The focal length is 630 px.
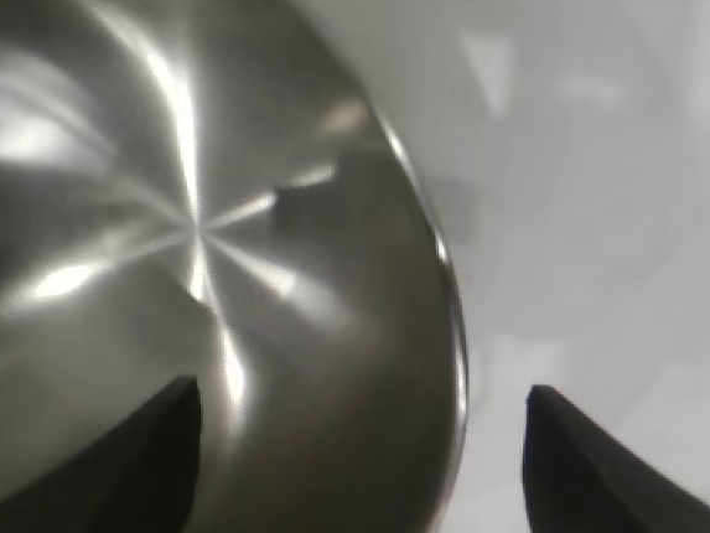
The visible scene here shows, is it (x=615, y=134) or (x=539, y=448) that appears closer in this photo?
(x=539, y=448)

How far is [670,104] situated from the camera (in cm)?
21.4

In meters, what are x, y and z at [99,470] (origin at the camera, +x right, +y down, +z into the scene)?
(-0.035, 0.028, 0.088)

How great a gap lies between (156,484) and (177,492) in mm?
12

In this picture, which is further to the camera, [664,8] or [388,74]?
[388,74]

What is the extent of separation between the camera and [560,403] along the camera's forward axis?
113 millimetres

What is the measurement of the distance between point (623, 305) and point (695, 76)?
0.08 metres

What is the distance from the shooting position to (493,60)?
0.23 meters

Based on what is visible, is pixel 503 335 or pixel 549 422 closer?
pixel 549 422

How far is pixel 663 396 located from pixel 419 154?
0.433 ft

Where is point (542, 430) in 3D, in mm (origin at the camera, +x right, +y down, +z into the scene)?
(32, 28, 110)

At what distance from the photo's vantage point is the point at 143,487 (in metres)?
0.10

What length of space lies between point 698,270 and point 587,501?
163 millimetres

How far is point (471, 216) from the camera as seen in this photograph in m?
0.25

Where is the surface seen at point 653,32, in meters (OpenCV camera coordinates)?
(0.099, -0.078, 0.210)

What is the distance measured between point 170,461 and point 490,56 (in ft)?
0.59

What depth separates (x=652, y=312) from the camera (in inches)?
9.27

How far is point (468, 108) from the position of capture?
23.5cm

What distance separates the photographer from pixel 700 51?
0.21m

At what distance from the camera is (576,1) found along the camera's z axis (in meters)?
0.21

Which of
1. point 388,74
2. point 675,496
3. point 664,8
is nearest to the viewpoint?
point 675,496

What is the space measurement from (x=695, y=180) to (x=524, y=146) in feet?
0.19

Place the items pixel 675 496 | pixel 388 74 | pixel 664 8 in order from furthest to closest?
pixel 388 74
pixel 664 8
pixel 675 496
